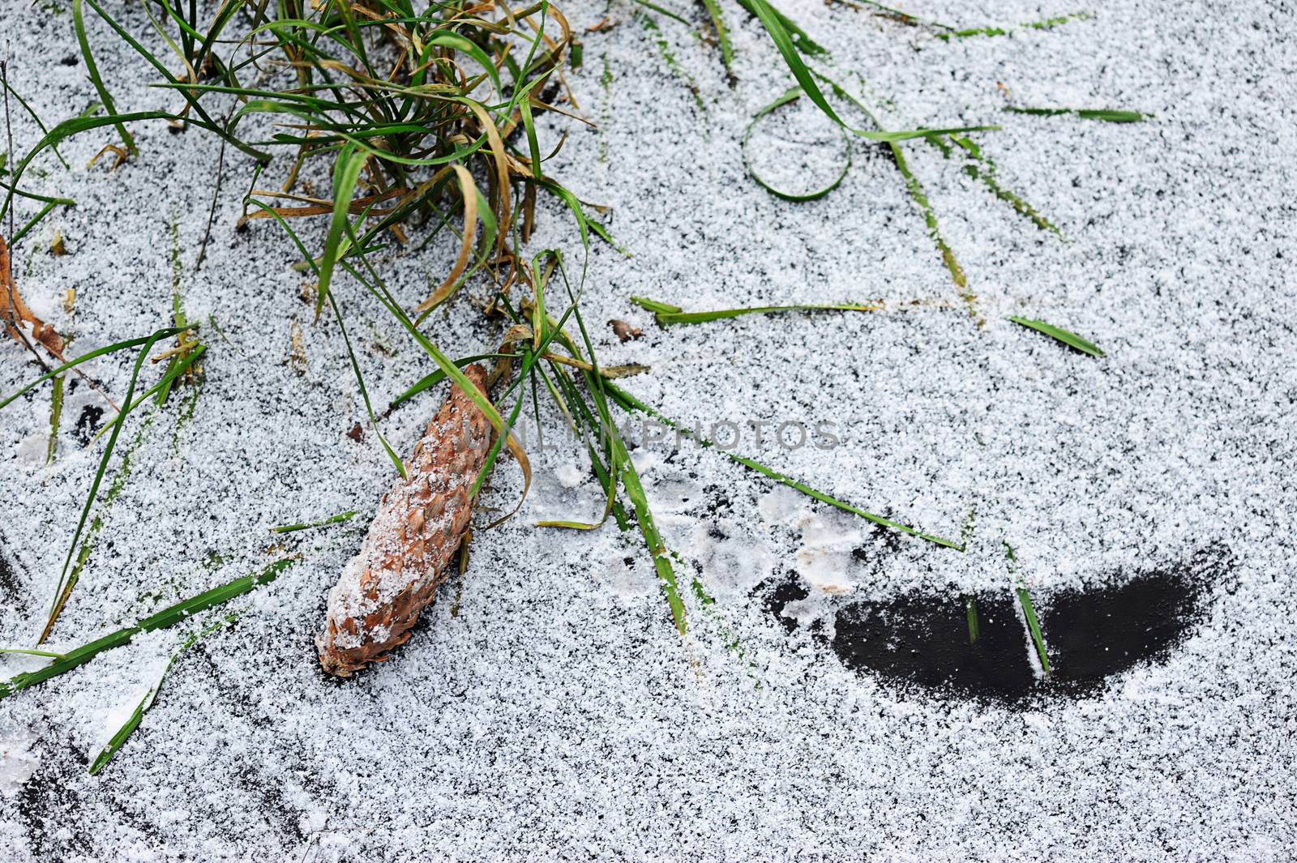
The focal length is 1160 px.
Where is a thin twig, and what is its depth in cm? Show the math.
Pixel: (213, 203)
Edge pixels: (198, 271), (229, 116)
Span in the image = √((229 − 198)² + (271 − 116)²) = 158 px
Physical span ≈ 6.2 cm
Depth = focal length × physical span ÷ span in the image = 1160 × 6.2 ÷ 158 = 45.5 cm
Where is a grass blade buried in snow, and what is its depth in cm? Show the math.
Pixel: (776, 475)
Edge pixels: (605, 386), (963, 549)
Span in the image = √((963 − 605)² + (549 − 386)²) = 393 px
Physical span ≈ 15.0 cm
Depth = focal length × physical span ÷ span in the image = 1160 × 15.0 ÷ 393 = 44.3 cm
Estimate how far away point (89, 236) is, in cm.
45.9
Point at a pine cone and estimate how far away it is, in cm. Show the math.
Pixel: (408, 540)
Edge pixels: (339, 674), (484, 373)
Span in the image = √((484 − 339)² + (674 − 373)²) = 334 px
Physical span ≈ 11.9 cm
Depth = focal length × physical span ÷ span in the image = 1160 × 11.9 ÷ 334 = 41.3 cm
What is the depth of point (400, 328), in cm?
45.0
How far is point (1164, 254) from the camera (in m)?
0.456
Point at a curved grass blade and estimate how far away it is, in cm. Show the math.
Pixel: (94, 484)
Edge pixels: (39, 642), (161, 329)
Span in the image = √((161 − 39)² + (642 − 329)²) = 336 px
Physical span ≈ 12.5 cm
Depth = focal length × physical span ÷ span in the image = 1160 × 12.5 ÷ 336 = 43.2 cm
